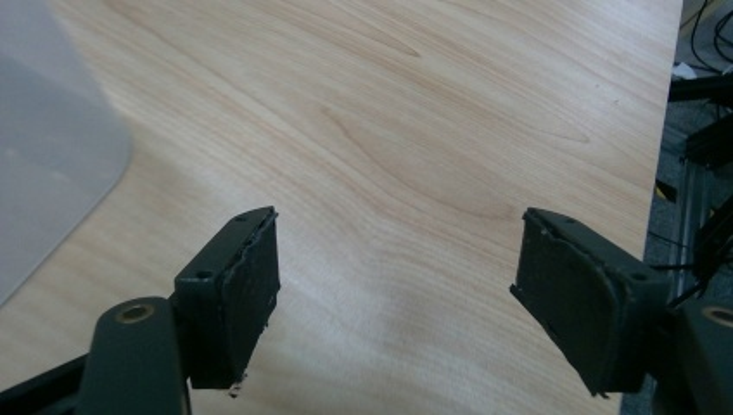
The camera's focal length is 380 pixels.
Need to know how much deeper pixel column 261, row 108 is than pixel column 31, row 217.
3.5 cm

How far from pixel column 31, row 217 is pixel column 574, row 234?
17.4 cm

I need to know which is nearer the camera, pixel column 574, row 234 or pixel column 446, row 92.
pixel column 574, row 234

Given pixel column 263, row 94 and pixel column 63, row 263, return the one farther from the camera.
pixel column 263, row 94

Could you work out the distance between pixel column 263, row 94 and pixel column 446, row 92?
9.0 cm

depth from camera for pixel column 362, row 393
13.0 cm

Calculate the distance from pixel column 63, row 263 to pixel column 362, row 393.
11.4 cm

